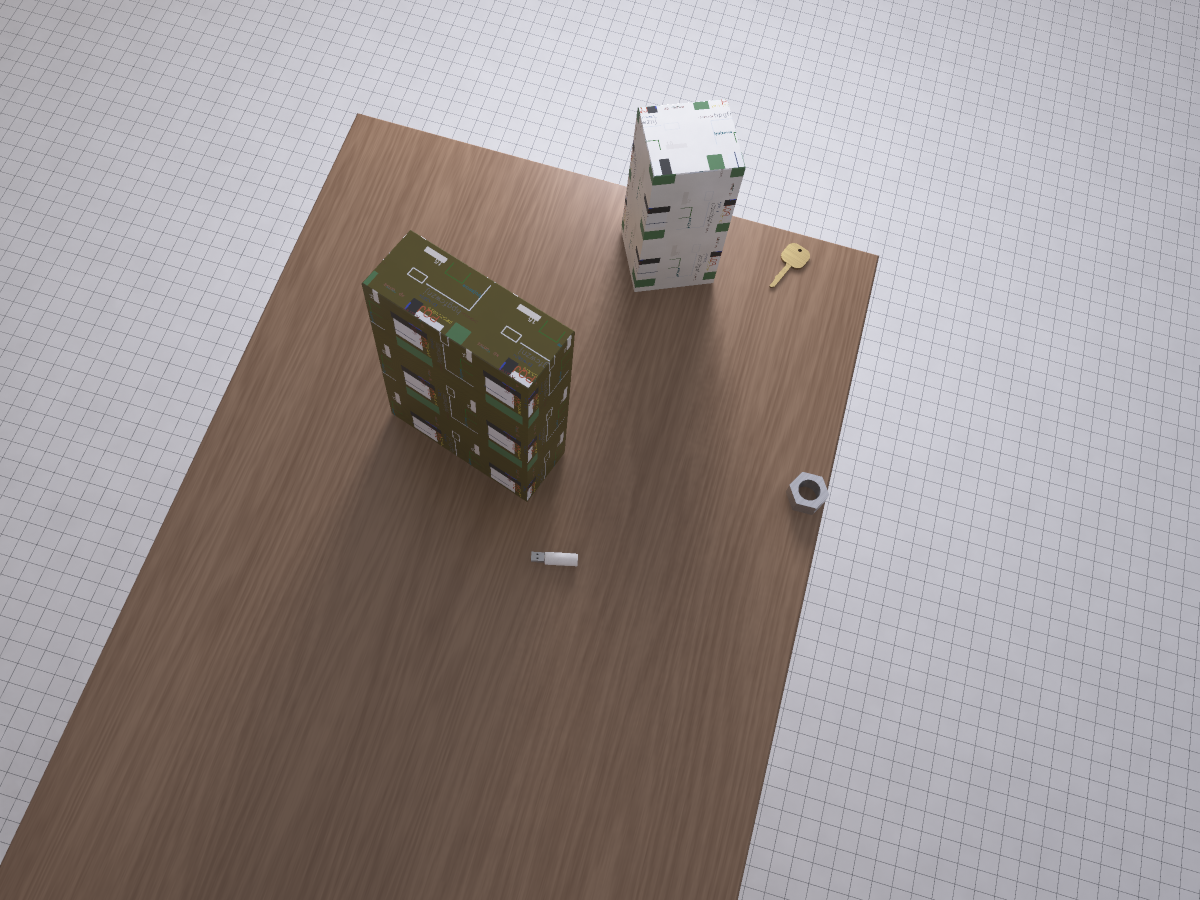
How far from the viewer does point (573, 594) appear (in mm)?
1015

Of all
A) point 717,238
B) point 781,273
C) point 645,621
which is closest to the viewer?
point 645,621

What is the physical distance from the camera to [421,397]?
3.252 ft

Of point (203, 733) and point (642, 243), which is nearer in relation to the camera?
point (203, 733)

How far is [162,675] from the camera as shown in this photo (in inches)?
37.99

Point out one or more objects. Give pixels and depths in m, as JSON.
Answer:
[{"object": "box", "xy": [471, 363], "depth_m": 0.866}, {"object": "key", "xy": [792, 260], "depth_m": 1.167}]

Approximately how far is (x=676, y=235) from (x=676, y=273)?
0.066 metres

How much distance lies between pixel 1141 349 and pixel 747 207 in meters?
0.708

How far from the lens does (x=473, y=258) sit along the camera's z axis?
1148mm

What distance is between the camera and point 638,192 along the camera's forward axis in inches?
41.45

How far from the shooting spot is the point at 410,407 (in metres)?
1.029

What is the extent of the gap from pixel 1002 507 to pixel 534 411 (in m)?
1.170

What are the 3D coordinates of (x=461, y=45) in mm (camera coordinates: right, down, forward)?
(-255, -745, 2141)

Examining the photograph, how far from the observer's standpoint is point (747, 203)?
2.038 meters

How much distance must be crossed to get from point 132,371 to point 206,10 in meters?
0.749

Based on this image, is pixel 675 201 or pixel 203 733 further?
pixel 675 201

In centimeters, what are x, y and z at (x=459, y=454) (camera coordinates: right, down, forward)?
(-12.7, 0.4, 105.2)

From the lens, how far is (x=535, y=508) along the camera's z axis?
1.045 m
